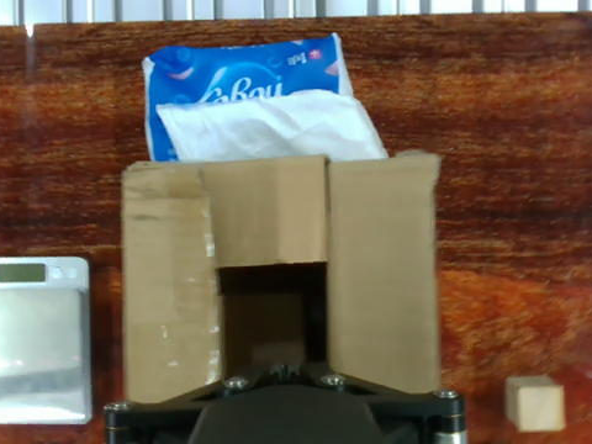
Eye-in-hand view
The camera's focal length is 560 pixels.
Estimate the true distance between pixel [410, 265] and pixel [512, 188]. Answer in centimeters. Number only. 20.2
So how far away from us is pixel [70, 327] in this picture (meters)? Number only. 0.421
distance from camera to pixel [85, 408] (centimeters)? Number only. 42.2
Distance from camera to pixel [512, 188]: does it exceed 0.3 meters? Yes.
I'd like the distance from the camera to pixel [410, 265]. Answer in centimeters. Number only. 26.6
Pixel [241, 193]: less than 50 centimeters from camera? Yes.
